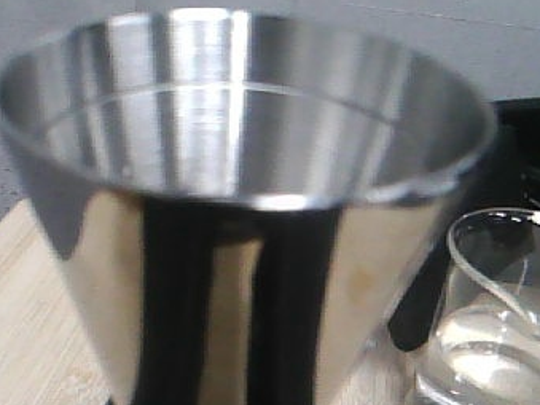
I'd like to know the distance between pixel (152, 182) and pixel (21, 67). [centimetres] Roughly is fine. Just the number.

2

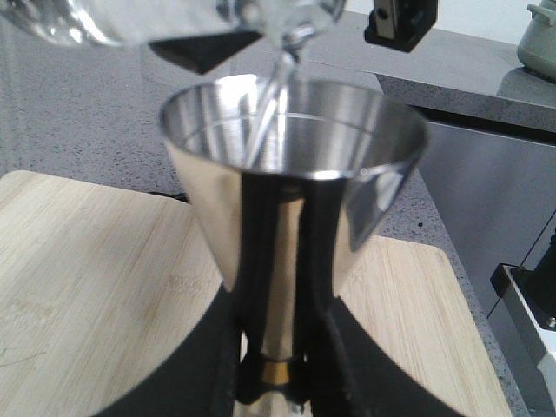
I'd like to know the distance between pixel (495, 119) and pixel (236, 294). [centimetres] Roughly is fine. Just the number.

78

